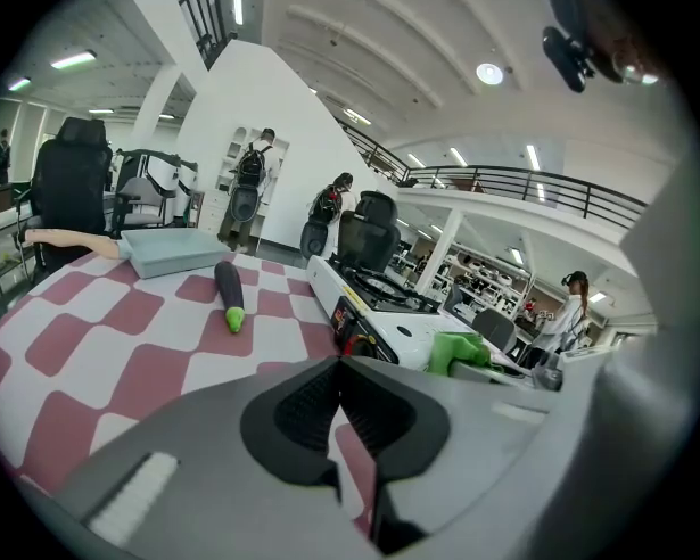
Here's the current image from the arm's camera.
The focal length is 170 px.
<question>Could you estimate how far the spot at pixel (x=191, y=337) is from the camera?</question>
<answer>150 mm</answer>
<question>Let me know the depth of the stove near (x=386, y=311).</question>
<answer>262 mm</answer>
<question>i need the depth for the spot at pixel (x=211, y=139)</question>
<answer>1716 mm</answer>
